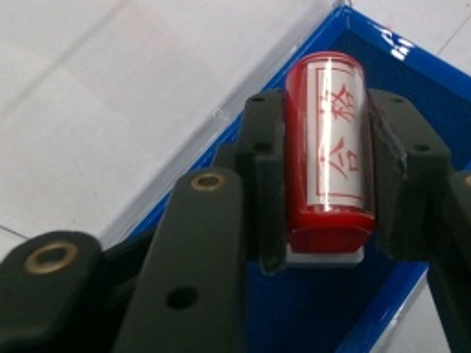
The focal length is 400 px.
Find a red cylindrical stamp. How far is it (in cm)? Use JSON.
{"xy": [330, 182], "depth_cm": 9.5}
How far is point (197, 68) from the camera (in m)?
0.17
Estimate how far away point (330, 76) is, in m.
0.11
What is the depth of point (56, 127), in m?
0.17
